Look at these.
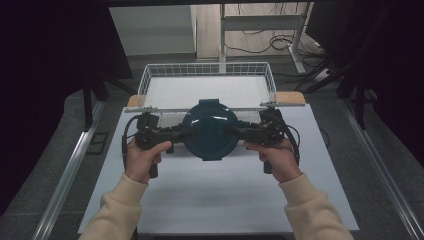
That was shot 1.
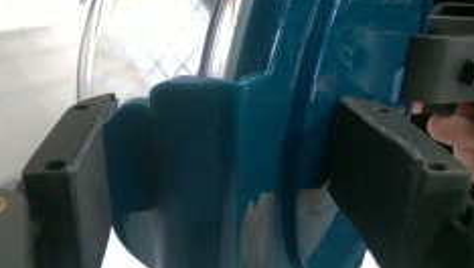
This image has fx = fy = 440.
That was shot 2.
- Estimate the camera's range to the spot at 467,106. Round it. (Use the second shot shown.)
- 24 centimetres
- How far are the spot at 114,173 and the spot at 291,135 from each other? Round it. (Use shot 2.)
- 4 centimetres
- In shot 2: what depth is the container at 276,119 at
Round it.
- 9 centimetres
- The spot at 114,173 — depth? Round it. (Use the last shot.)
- 10 centimetres
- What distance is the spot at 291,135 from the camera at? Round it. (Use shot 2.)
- 10 centimetres
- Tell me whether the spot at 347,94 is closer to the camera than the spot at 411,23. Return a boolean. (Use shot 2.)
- True
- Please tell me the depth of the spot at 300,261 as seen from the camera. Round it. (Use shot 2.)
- 12 centimetres
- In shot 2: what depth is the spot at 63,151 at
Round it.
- 8 centimetres
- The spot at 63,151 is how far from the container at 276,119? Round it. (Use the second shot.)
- 4 centimetres
